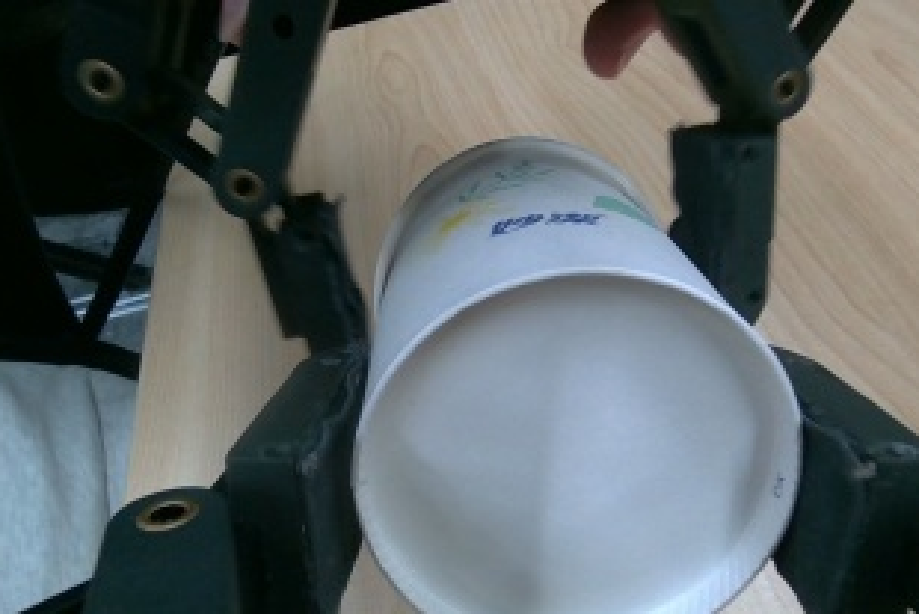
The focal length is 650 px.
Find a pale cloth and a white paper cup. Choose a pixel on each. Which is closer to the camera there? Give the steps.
Pale cloth: at (1, 437), depth ≈ 22.4 cm
White paper cup: at (582, 437), depth ≈ 7.6 cm
Comparison: 7.6 < 22.4
Closer: white paper cup
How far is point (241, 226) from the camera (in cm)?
28.3
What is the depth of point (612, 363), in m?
0.073
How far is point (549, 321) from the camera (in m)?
0.071
